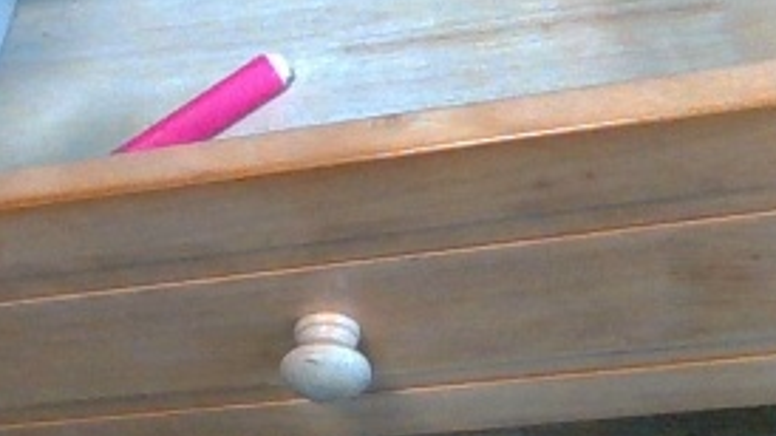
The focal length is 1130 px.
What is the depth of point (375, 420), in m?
0.358
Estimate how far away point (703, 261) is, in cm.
28.8
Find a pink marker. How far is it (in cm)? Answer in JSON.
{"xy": [230, 100], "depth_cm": 43.0}
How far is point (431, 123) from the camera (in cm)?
26.3
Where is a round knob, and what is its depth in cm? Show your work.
Position in the image: (324, 369)
Edge pixels: (311, 314), (333, 399)
Size in pixels = sqrt((333 - 311)^2 + (399 - 314)^2) = 88 px
Physical size: about 2.4 cm
Distance = focal length * physical size / size in pixels = 1130 * 2.4 / 88 = 30.8 cm
